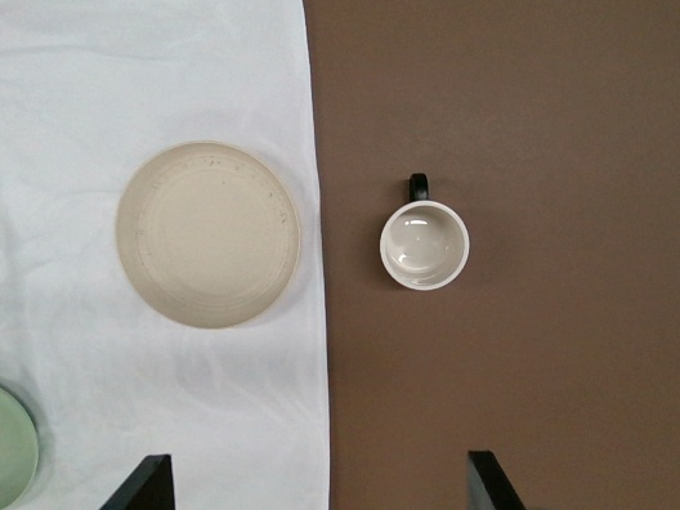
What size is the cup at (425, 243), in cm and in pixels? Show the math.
Actual size ≈ 10.5 cm
Edges: (403, 285), (445, 206)
Size in pixels = √((445 − 403)² + (285 − 206)²) = 89 px
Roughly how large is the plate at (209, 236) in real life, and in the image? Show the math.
Actual size ≈ 22.6 cm
Edges: (207, 142), (207, 327)
Size in pixels = 327 − 142 = 185 px
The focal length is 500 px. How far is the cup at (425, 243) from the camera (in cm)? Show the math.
Depth = focal length × actual size / size in pixels = 500 × 10.5 / 89 = 59.0 cm
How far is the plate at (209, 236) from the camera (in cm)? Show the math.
Depth = focal length × actual size / size in pixels = 500 × 22.6 / 185 = 61.1 cm
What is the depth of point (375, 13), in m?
0.577
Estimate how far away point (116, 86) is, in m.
0.600
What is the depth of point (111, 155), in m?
0.612
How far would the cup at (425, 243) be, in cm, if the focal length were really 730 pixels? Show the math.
Depth = focal length × actual size / size in pixels = 730 × 10.5 / 89 = 86.1 cm
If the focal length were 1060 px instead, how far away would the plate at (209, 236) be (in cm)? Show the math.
Depth = focal length × actual size / size in pixels = 1060 × 22.6 / 185 = 129.5 cm
